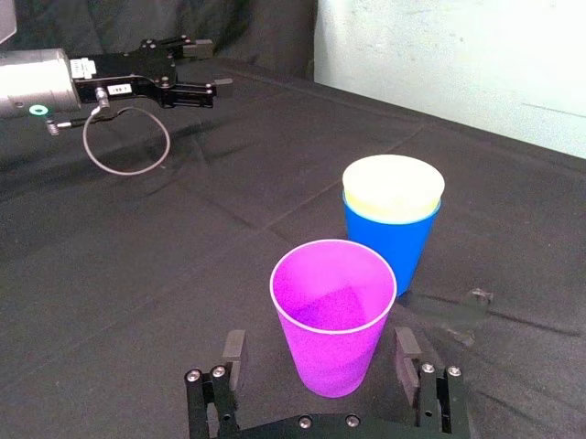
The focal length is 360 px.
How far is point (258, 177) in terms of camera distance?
1.384 ft

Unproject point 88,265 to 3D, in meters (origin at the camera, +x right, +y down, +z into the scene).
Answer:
(-0.187, 0.036, 0.321)

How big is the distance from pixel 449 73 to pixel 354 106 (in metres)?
0.317

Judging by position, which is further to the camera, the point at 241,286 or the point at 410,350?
the point at 241,286

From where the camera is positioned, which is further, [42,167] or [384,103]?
[384,103]

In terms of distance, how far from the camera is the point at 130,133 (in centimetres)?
53.7

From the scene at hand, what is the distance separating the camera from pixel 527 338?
24.2 cm

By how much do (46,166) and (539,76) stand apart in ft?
2.623

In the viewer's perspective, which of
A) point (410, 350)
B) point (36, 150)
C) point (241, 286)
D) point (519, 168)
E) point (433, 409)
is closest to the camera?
point (433, 409)

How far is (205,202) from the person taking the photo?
1.275 ft

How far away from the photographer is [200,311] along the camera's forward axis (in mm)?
276

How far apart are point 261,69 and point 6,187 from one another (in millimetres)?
507

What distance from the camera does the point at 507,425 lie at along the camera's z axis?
0.201 m

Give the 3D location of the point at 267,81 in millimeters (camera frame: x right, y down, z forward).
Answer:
(-56, -277, 694)

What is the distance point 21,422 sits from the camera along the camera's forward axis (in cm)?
21.8

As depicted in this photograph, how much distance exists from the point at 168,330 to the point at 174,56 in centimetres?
30.8

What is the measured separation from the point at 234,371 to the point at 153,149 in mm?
414

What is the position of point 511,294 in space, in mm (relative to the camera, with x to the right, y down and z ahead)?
(163, 53, 272)

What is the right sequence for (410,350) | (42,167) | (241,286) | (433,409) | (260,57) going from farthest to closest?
(260,57) → (42,167) → (241,286) → (410,350) → (433,409)

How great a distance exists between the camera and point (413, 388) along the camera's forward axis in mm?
148

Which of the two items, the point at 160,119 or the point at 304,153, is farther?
the point at 160,119

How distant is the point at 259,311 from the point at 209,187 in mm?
190

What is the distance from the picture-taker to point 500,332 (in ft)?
0.811
